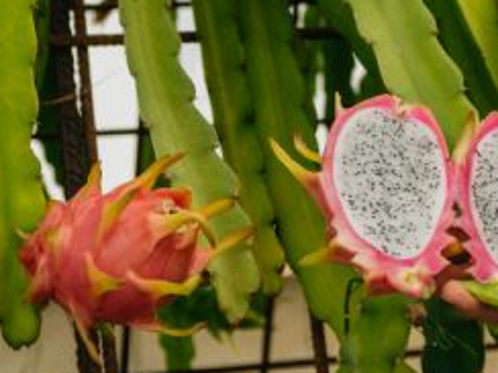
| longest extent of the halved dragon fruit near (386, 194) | 0.10 m. |
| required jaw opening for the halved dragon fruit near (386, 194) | 0.07 m. |
